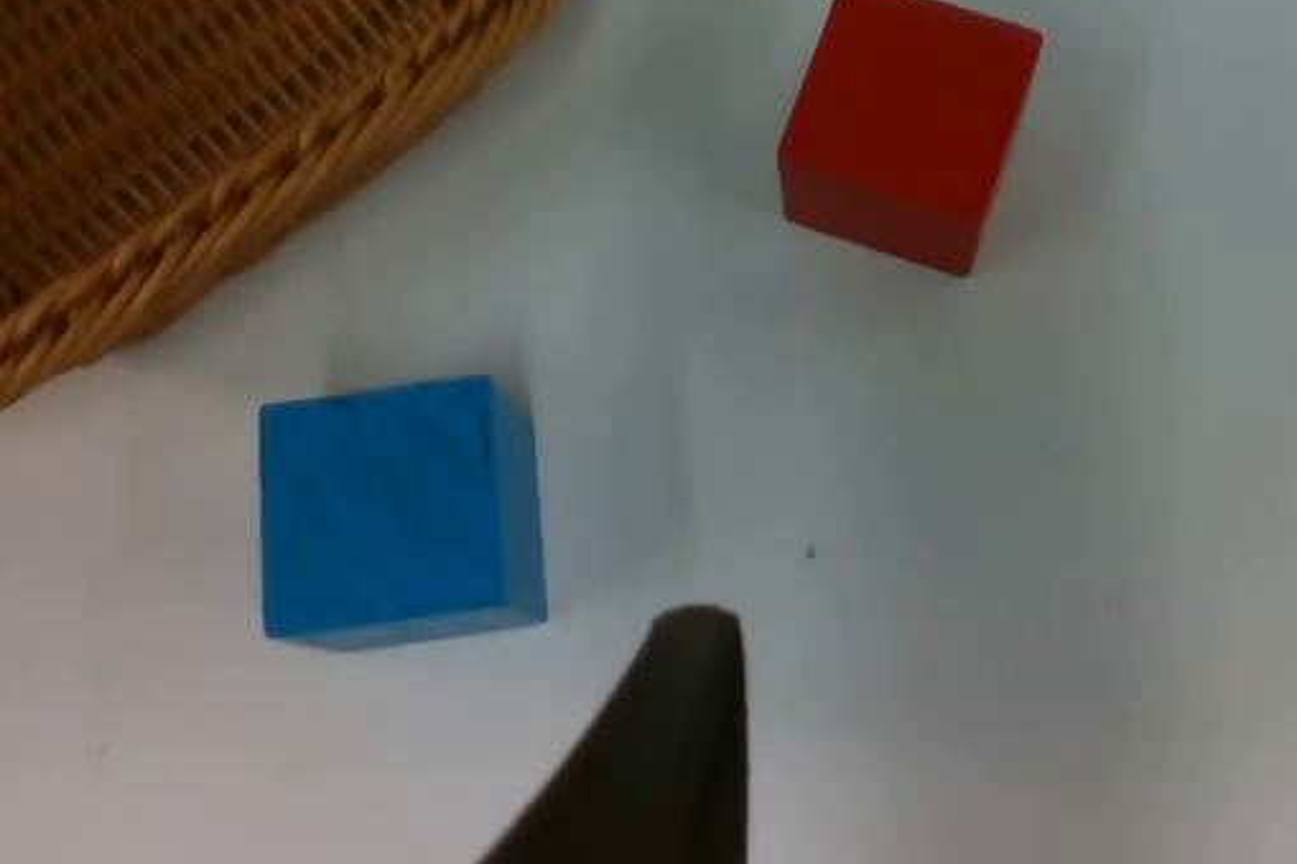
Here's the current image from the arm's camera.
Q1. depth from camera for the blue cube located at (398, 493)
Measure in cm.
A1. 32.7 centimeters

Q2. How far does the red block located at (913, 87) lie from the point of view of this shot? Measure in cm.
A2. 35.5 centimeters

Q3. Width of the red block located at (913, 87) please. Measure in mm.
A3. 48 millimeters

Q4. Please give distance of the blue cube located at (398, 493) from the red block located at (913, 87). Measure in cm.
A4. 14.4 centimeters

